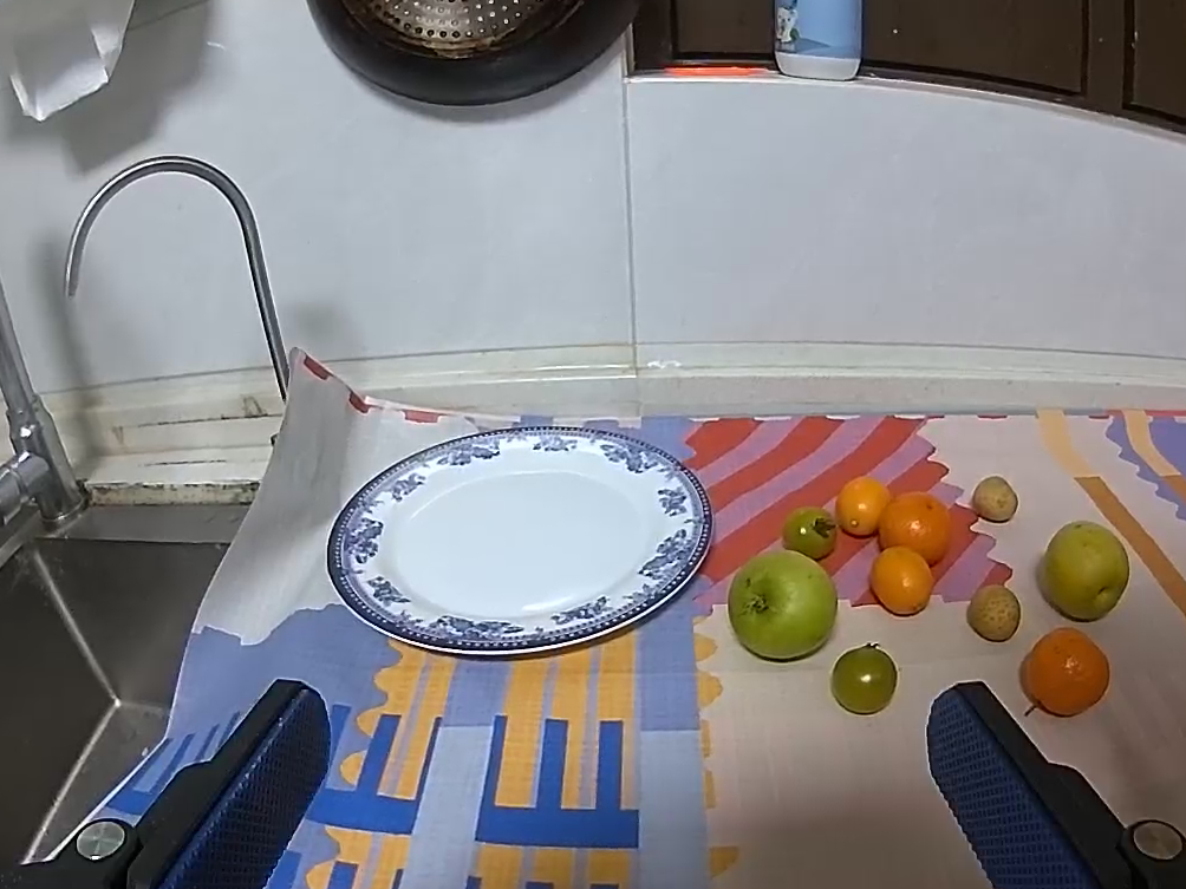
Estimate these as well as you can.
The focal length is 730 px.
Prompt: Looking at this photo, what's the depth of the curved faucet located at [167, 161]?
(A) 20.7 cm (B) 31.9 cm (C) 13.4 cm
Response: (B) 31.9 cm

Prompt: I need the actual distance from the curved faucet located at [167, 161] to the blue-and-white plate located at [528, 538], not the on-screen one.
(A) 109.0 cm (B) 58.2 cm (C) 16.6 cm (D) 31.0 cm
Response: (D) 31.0 cm

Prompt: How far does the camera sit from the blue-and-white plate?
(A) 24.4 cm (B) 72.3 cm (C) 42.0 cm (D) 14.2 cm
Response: (C) 42.0 cm

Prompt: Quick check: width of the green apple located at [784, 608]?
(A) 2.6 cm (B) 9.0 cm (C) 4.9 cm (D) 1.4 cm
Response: (C) 4.9 cm

